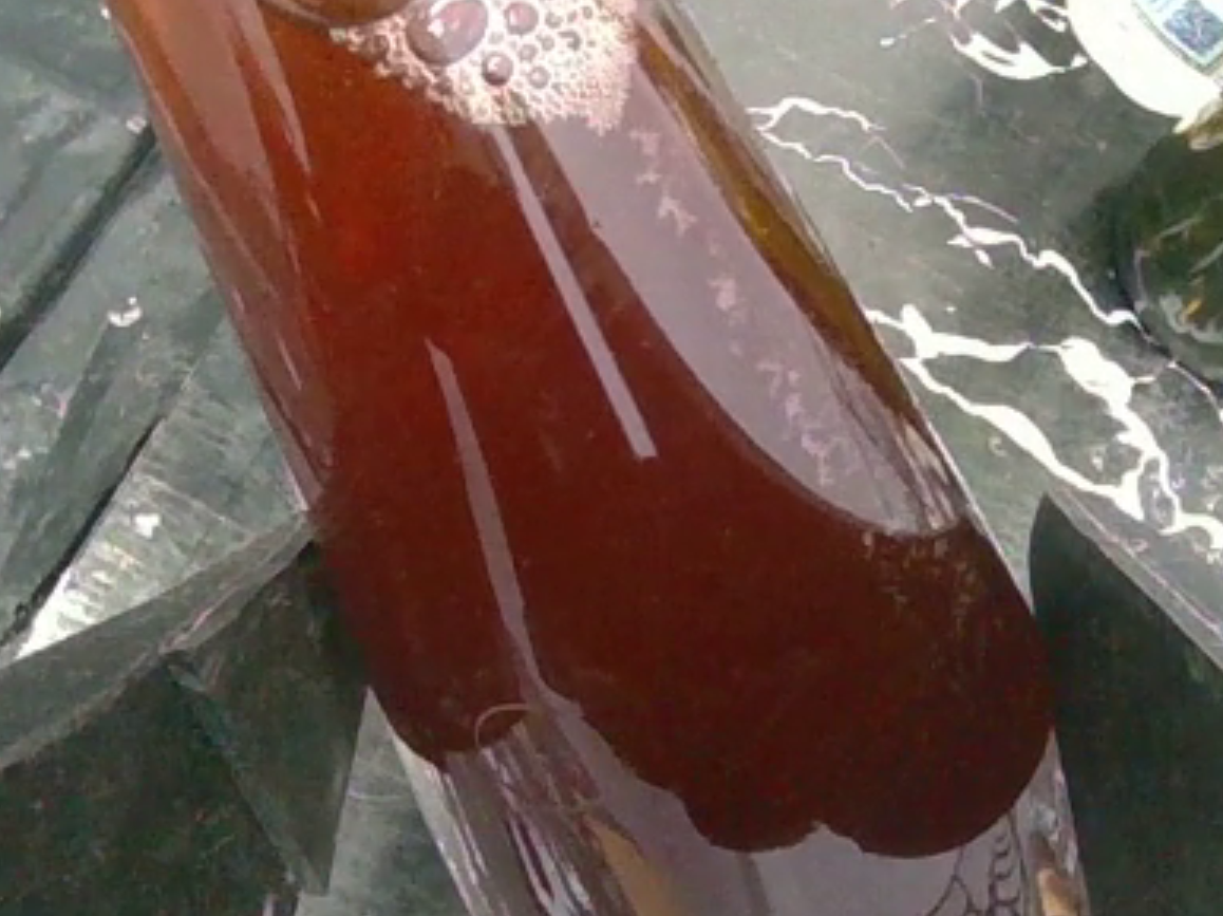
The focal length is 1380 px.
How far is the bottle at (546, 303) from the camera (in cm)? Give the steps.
Physical span: about 4.2 cm
Opposite edges: (278, 418), (790, 199)
Span in the image = sqrt((790 - 278)^2 + (418 - 199)^2) = 557 px
Distance from the camera = focal length * physical span / span in the image = 1380 * 4.2 / 557 = 10.4 cm
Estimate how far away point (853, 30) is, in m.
0.355
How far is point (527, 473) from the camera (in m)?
0.099
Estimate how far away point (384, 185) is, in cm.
8.8
